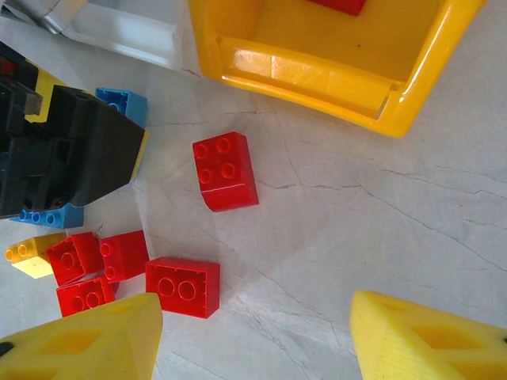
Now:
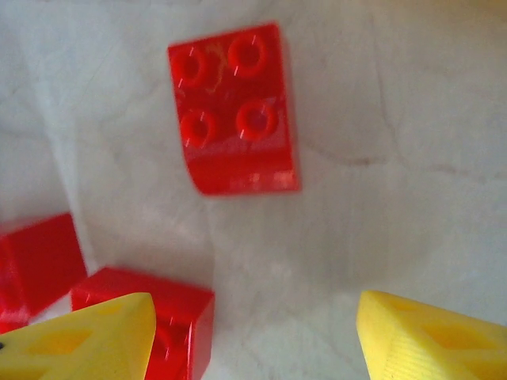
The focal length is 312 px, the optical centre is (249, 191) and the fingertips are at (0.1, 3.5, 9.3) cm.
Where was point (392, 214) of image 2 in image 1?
[302, 211]
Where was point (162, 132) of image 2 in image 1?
[190, 182]
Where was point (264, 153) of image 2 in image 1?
[235, 187]
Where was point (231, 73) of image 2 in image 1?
[218, 153]
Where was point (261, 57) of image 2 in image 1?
[228, 146]
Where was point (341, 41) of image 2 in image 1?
[268, 134]
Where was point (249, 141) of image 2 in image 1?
[228, 182]
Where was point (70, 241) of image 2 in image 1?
[142, 244]
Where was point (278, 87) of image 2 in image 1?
[237, 158]
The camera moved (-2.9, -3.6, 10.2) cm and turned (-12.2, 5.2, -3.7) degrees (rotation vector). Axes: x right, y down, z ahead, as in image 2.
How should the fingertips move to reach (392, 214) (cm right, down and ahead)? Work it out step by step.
In image 1: (302, 211)
Lens distortion: small
With the camera's turn undone = (302, 211) rotated by (12.2, -5.2, 3.7) degrees = (274, 147)
Shift in x = 274 - 392 = -118 px
Pixels from centre = 274 - 249 = 25 px
Depth = (focal length * move right - pixels from centre * move ahead) / shift = (312 * (-2.9) - 25 * 10.2) / (-118) = (-904.8 - 255) / (-118) = -1159.8 / (-118) = 9.8 cm
Right of the camera = (x - centre x) * depth / focal length = (392 - 249) * 9.8 / 312 = 4.5 cm
Down from the camera = (y - centre y) * depth / focal length = (214 - 191) * 9.8 / 312 = 0.7 cm
Offset = (right, down, depth) - fingertips = (4.5, 0.7, 9.8) - (0.1, 3.5, 9.3) = (4.4, -2.8, 0.5) cm
Between the fingers? no
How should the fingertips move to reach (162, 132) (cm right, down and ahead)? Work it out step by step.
In image 1: (190, 182)
Lens distortion: small
With the camera's turn undone = (190, 182) rotated by (12.2, -5.2, 3.7) degrees = (161, 108)
Shift in y = 108 - 132 = -24 px
Pixels from centre = 108 - 191 = -83 px
Depth = (focal length * move down - pixels from centre * move ahead) / shift = (312 * (-3.6) - (-83) * 10.2) / (-24) = (-1123.2 - (-846.6)) / (-24) = -276.6 / (-24) = 11.5 cm
Right of the camera = (x - centre x) * depth / focal length = (162 - 249) * 11.5 / 312 = -3.2 cm
Down from the camera = (y - centre y) * depth / focal length = (132 - 191) * 11.5 / 312 = -2.2 cm
Offset = (right, down, depth) - fingertips = (-3.2, -2.2, 11.5) - (0.1, 3.5, 9.3) = (-3.3, -5.7, 2.2) cm
Between the fingers? no
